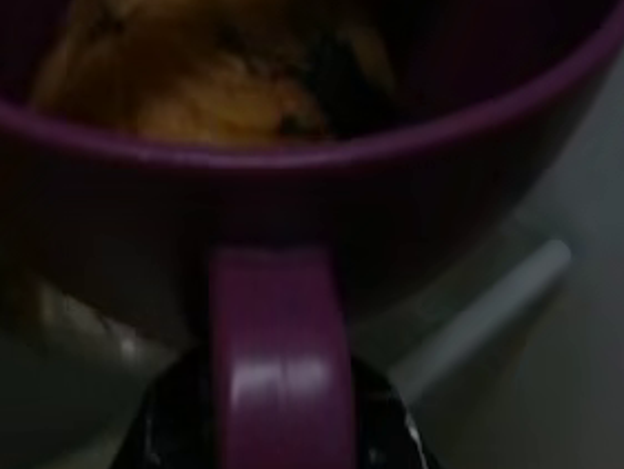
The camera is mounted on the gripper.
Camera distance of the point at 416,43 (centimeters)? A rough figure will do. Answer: 16 centimetres
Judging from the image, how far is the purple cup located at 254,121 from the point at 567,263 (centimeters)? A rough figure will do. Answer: 20 centimetres
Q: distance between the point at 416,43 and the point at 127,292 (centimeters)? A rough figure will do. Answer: 8 centimetres
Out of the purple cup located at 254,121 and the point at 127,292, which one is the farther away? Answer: the purple cup located at 254,121
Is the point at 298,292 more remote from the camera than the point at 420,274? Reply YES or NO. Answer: NO
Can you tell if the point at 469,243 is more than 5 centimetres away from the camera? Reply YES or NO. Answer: YES
